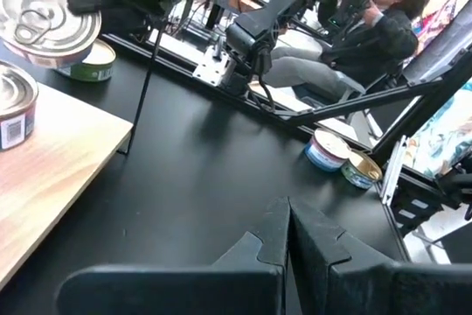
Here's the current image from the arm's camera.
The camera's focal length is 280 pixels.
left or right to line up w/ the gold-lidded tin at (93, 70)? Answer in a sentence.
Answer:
The gold-lidded tin at (93, 70) lies to the gripper's left.
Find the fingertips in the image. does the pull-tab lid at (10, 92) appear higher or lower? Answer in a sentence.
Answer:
The pull-tab lid at (10, 92) is higher in the image.
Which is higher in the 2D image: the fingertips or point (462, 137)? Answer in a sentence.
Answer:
In the 2D image, point (462, 137) appears higher than the fingertips.
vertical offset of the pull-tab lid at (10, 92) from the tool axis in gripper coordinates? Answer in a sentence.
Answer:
In gripper coordinates, the vertical correction needed to align with the pull-tab lid at (10, 92) is 0.028 metres up.
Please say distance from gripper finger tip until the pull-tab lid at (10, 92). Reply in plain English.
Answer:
Straight-line range from the fingertips to the pull-tab lid at (10, 92): 0.270 metres.
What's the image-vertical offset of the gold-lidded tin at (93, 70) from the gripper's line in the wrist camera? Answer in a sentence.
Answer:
The up/down move of the end effector in its own frame that lines it up with the gold-lidded tin at (93, 70) is 0.039 metres up.
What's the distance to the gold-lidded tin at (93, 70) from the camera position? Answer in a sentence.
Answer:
From where the picture was taken, the gold-lidded tin at (93, 70) is about 0.416 metres away.
